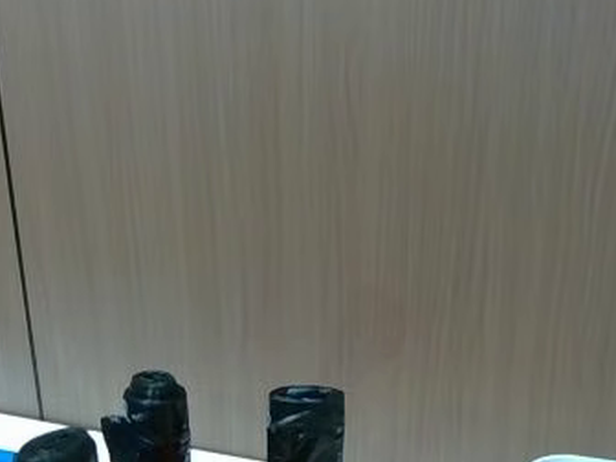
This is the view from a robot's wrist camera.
- deeper object, the surface at (127,308) vs the surface at (433,206): the surface at (127,308)
- the surface at (583,292) camera depth: 53 centimetres
- the surface at (556,169) range from camera: 52 centimetres
- distance between the surface at (307,153) and the surface at (237,154): 6 centimetres
